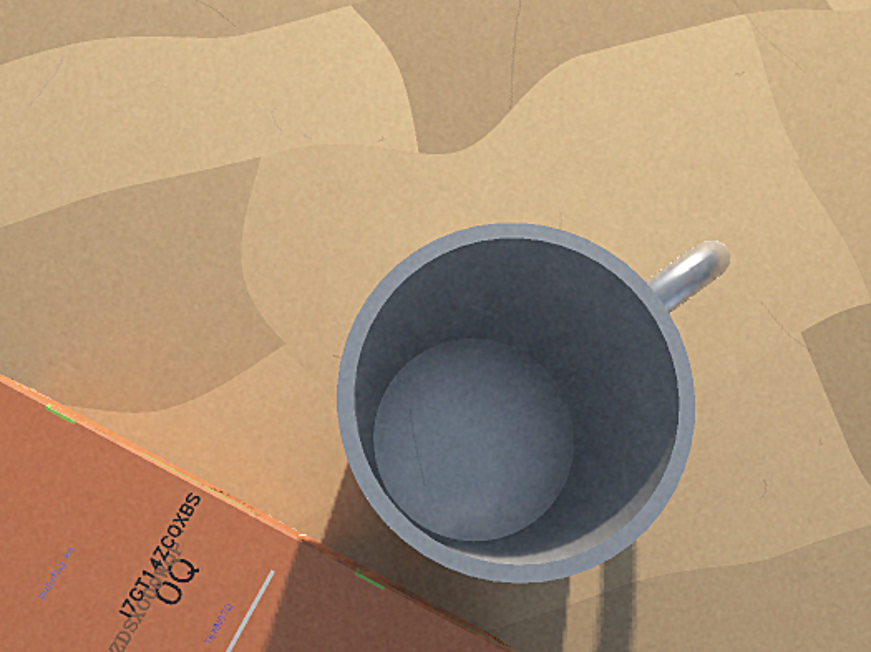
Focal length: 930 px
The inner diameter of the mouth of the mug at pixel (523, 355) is 72 millimetres.
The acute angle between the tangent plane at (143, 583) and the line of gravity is 90 deg.
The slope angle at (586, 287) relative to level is 88 deg.
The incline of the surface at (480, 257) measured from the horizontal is 88 deg.
